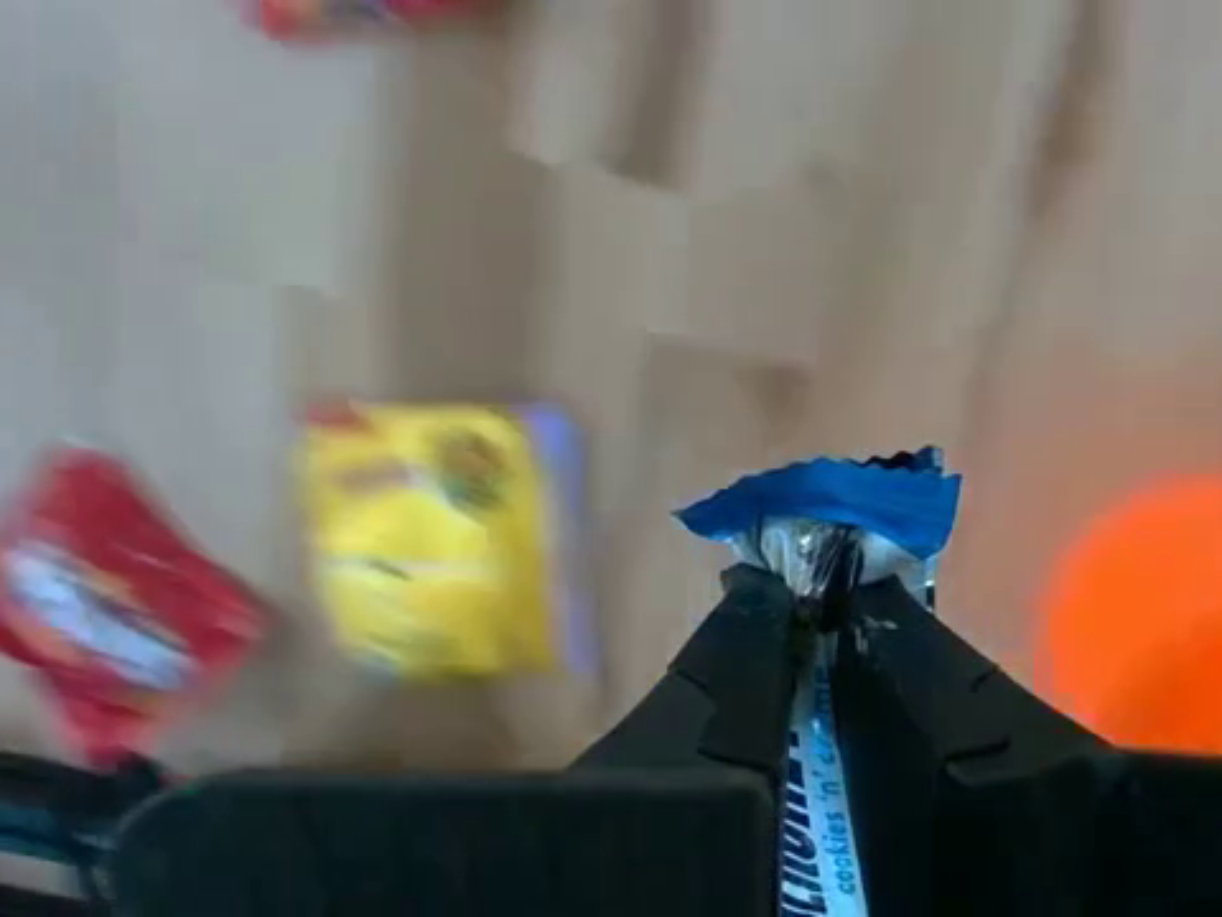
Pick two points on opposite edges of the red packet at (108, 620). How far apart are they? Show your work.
Actual span ≈ 7.8 cm
Endpoints: (6, 515), (188, 701)
Apparent span = √((188 - 6)² + (701 - 515)²) = 260 px
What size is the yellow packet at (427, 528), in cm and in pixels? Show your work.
Actual span ≈ 8.1 cm
Endpoints: (422, 405), (435, 675)
Apparent span = √((435 - 422)² + (675 - 405)²) = 270 px
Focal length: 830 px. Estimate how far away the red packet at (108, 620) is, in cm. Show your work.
Distance from the camera = focal length · actual span / apparent span = 830 · 7.8 / 260 = 24.9 cm
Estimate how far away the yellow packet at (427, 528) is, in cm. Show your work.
Distance from the camera = focal length · actual span / apparent span = 830 · 8.1 / 270 = 24.9 cm
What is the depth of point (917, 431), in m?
0.24
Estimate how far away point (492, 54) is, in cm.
21.4
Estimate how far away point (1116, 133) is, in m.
0.22
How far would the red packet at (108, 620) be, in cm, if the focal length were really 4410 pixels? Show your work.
Distance from the camera = focal length · actual span / apparent span = 4410 · 7.8 / 260 = 132.3 cm
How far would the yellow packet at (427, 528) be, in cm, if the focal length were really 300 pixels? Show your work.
Distance from the camera = focal length · actual span / apparent span = 300 · 8.1 / 270 = 9.0 cm
